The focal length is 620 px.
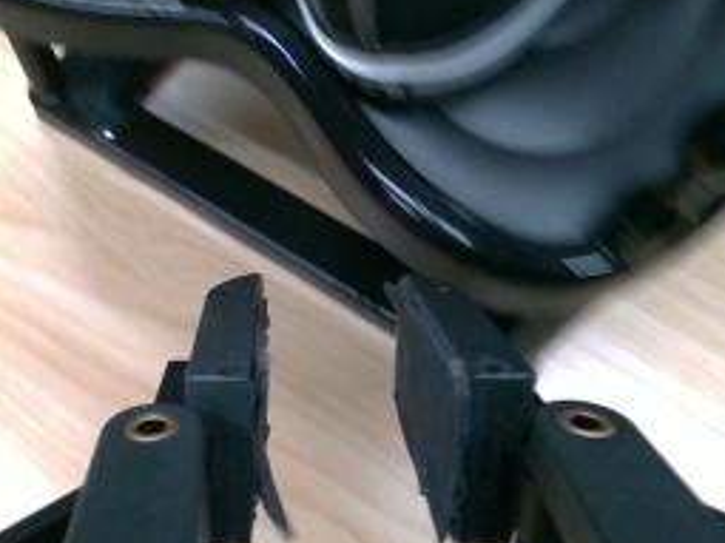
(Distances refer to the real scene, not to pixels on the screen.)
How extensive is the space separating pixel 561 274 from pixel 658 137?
4.1 cm

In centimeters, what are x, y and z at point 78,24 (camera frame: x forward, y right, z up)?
(19.4, -9.3, 8.2)

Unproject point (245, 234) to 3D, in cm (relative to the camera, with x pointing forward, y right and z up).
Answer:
(27.2, -5.2, 1.6)

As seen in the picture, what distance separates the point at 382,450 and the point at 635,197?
0.430ft

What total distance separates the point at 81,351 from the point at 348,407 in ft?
0.374

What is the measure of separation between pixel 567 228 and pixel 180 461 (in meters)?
0.137

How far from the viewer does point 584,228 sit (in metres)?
0.172

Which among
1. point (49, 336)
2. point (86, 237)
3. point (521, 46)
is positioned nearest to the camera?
point (521, 46)

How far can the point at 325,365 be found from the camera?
0.256m

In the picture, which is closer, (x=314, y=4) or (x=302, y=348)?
(x=314, y=4)

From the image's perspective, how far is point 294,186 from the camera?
292 millimetres

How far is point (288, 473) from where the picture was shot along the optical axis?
0.235 meters

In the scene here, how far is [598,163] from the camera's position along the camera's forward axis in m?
0.175

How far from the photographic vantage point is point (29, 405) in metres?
0.234

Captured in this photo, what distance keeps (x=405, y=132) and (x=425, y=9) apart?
0.033 metres

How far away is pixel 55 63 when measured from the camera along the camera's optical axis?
0.276 meters

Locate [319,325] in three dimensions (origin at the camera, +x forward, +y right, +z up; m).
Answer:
(0.264, -0.019, -0.023)

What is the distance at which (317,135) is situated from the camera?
0.603ft

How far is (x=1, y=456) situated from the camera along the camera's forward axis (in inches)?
8.82

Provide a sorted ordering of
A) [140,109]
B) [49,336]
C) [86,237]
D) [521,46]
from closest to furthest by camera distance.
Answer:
[521,46] → [49,336] → [86,237] → [140,109]

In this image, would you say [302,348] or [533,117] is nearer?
[533,117]

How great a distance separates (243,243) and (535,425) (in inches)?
8.63

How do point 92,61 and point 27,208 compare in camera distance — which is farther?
point 92,61
